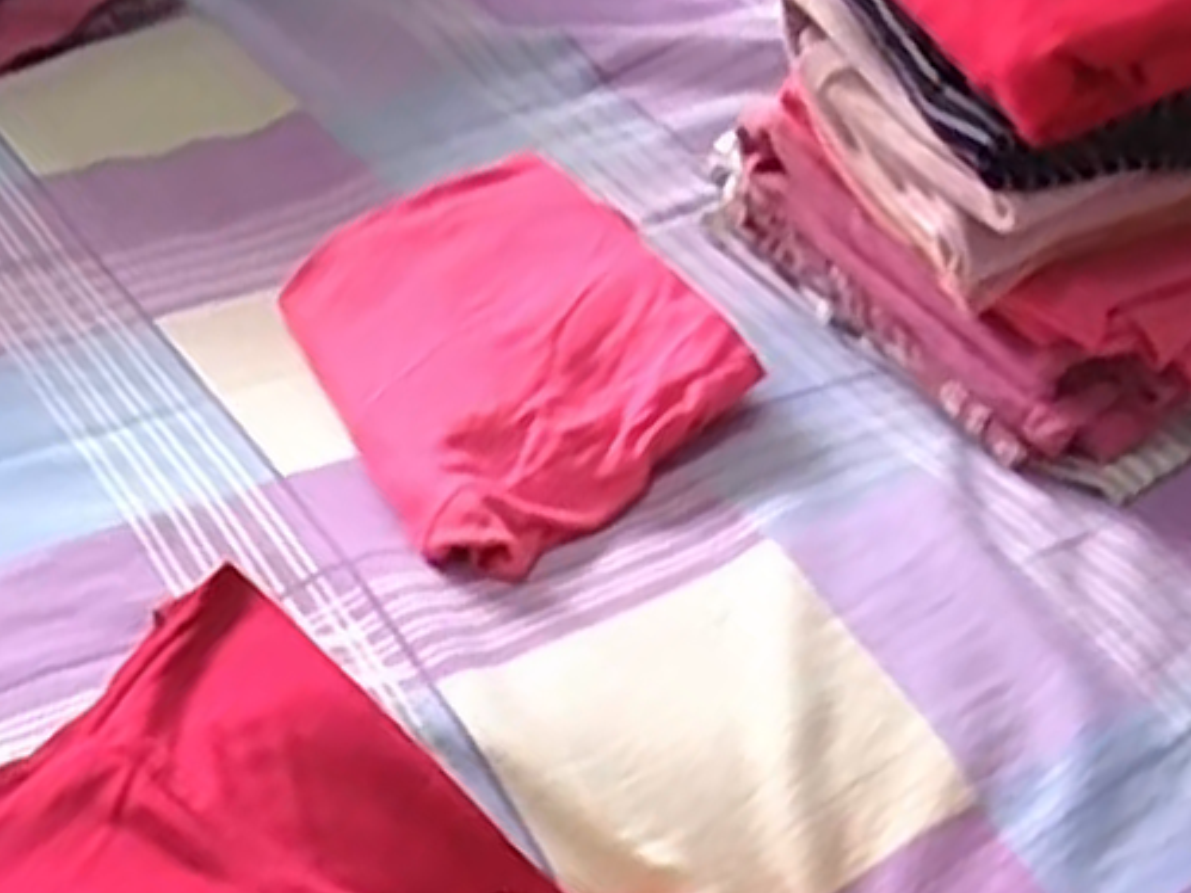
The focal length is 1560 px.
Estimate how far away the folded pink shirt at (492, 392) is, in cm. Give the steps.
Edges: (412, 195), (616, 519)
Physical size: about 17.7 cm
Size in the image = sqrt((616 - 412)^2 + (519 - 195)^2) = 383 px
Depth = focal length * physical size / size in the image = 1560 * 17.7 / 383 = 72.1 cm
